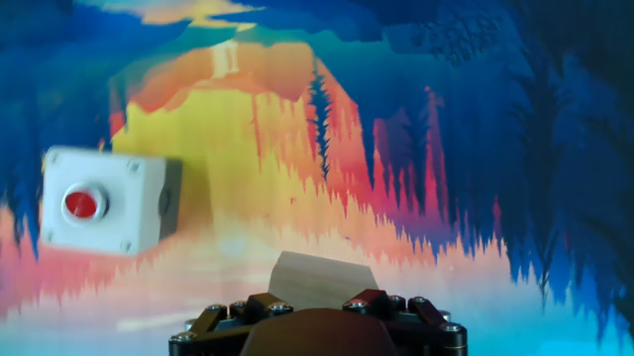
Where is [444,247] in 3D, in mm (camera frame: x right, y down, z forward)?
(110, 57, 400)

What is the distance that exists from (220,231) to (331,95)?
0.159m

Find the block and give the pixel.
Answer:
[319, 279]

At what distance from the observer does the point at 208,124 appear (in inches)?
15.74

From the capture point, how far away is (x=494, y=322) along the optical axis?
0.405 meters

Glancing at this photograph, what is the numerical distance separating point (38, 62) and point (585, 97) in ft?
1.583

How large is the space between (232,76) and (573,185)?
1.028ft

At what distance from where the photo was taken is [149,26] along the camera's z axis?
39.5 centimetres

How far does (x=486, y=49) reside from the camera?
0.385 metres

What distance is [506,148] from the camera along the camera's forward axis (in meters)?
0.391

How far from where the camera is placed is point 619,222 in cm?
39.3

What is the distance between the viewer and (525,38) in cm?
38.3

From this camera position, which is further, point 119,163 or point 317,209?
point 317,209

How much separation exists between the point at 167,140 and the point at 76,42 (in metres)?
0.118

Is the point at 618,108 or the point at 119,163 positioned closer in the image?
the point at 119,163

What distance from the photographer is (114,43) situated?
397 mm

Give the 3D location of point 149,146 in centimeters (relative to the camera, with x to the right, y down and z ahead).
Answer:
(-15.5, -3.4, 40.4)
